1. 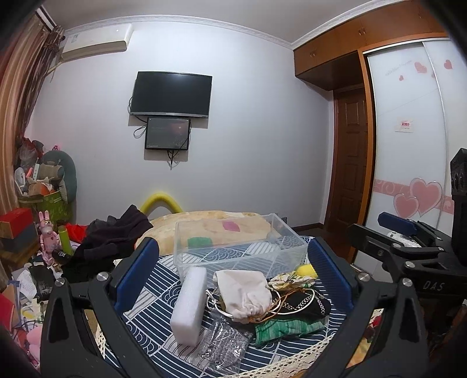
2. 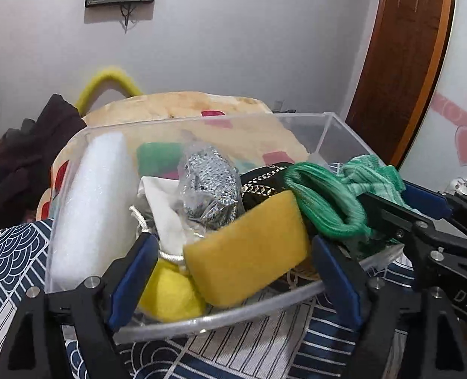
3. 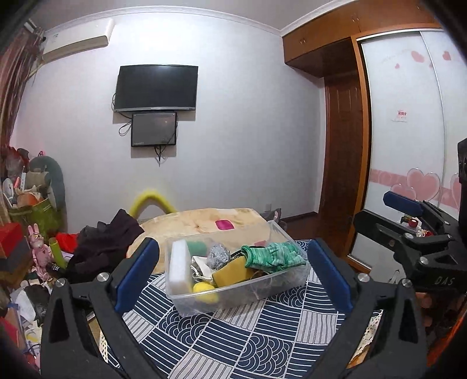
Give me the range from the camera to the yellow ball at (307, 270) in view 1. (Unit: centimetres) 30.4
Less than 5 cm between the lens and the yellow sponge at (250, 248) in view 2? no
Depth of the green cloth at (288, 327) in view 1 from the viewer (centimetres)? 19.5
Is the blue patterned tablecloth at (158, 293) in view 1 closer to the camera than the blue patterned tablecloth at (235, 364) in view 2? no
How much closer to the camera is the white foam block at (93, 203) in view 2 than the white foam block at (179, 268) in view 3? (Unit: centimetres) 15.9
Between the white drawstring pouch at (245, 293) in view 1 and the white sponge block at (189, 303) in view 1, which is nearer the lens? white sponge block
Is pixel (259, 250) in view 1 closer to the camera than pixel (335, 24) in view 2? yes
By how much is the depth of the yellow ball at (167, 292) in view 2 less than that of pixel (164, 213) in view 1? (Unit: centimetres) 150.1
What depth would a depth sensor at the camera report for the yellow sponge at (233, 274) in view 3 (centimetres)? 26.8
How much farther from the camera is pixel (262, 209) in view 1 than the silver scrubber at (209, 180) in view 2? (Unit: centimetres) 186.0
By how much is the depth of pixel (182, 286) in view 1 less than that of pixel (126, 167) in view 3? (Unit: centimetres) 114.5
